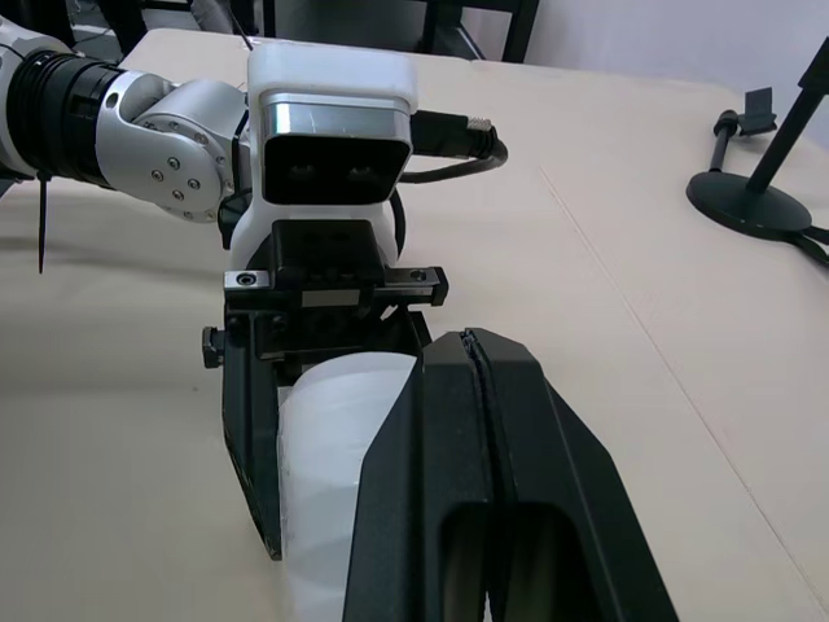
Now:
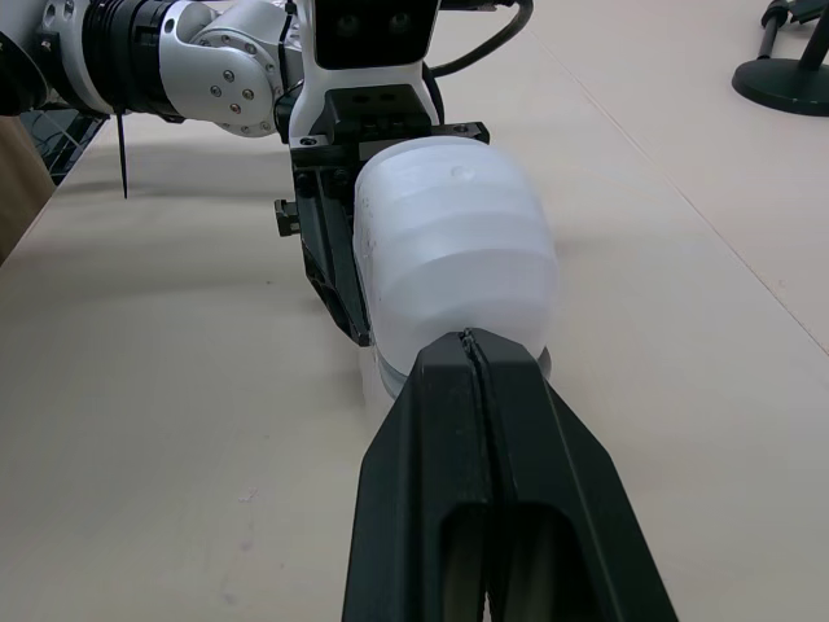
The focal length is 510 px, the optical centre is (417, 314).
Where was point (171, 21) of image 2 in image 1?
[115, 95]
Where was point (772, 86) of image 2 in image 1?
[723, 203]
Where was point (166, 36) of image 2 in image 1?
[107, 112]
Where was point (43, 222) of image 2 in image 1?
out of view
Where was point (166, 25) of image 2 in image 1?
[109, 98]
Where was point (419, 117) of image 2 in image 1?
[372, 269]
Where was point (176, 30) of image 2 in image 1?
[120, 105]
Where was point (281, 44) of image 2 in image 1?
[236, 139]
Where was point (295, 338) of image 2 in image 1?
[216, 472]
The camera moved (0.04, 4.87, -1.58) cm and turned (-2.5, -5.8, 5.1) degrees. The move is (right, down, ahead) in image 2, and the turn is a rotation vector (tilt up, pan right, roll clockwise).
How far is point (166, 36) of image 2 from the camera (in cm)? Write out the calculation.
In image 1: (107, 112)
Lens distortion: small
Without the rotation = (107, 112) rotated by (2.5, 5.8, -5.1) degrees = (153, 123)
Shift in y = 123 - 36 = 87 px
Pixels from centre = 123 - 314 = -191 px
Depth = (focal length * move down - pixels from centre * move ahead) / shift = (510 * 4.87 - (-191) * (-1.58)) / 87 = (2483.7 - 301.78) / 87 = 2181.92 / 87 = 25.1 cm
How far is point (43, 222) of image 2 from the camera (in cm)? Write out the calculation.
In image 1: out of view, so can't triangulate
Depth by eye ~ 29.8 cm
